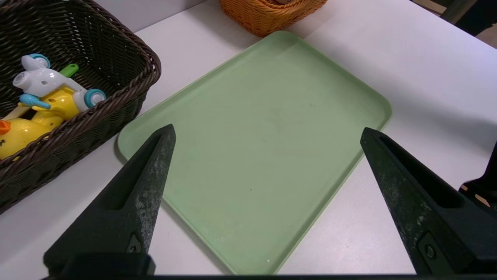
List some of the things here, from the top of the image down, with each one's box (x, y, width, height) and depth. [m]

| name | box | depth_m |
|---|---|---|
| dark brown wicker basket | [0, 0, 160, 214] | 0.344 |
| green tray | [118, 32, 273, 242] | 0.375 |
| white and blue toy | [13, 54, 93, 58] | 0.265 |

